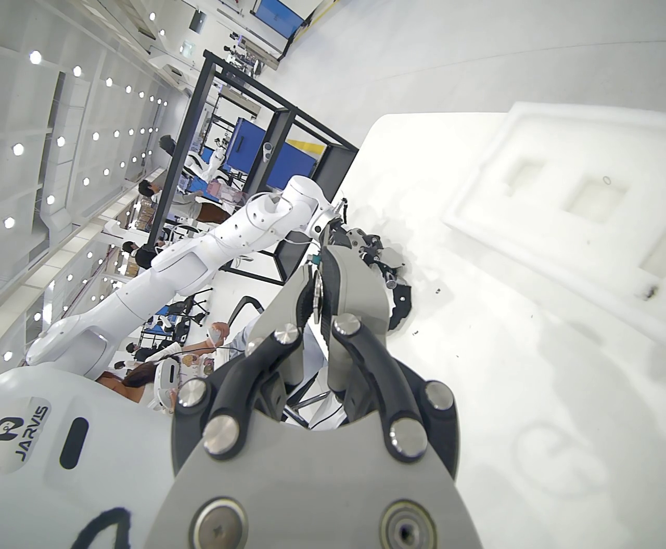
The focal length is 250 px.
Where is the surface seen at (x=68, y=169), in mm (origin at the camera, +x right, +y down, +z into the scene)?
(-4632, -1704, 4156)

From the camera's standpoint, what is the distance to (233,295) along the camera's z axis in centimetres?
364.2

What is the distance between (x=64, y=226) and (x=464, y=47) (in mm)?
6823

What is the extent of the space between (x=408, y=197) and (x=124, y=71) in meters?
6.728

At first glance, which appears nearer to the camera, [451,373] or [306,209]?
[451,373]

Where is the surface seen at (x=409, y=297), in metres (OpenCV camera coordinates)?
(0.156, 0.063, 0.456)

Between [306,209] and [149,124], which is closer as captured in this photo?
[306,209]

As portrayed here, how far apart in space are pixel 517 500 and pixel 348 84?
9.487 feet

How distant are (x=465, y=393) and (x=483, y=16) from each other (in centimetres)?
189.0

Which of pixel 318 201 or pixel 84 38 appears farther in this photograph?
pixel 84 38

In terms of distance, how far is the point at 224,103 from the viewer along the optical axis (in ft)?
13.687

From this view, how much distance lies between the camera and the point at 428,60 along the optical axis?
1.476 m

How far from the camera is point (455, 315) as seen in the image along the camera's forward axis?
38.4cm

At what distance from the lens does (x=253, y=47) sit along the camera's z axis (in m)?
4.885

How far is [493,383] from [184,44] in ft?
24.406

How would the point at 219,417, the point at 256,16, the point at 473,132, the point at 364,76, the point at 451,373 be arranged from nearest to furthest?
the point at 219,417 < the point at 451,373 < the point at 473,132 < the point at 364,76 < the point at 256,16

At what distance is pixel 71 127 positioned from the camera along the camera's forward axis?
3.821 metres

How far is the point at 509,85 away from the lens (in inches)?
39.33

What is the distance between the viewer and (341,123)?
222.2 centimetres

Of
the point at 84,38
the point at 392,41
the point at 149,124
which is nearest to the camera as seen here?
the point at 392,41

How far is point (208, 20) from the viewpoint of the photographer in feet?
15.450

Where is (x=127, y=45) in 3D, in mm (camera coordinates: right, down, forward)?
(-3780, -4181, 4292)

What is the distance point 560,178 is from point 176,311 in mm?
5269
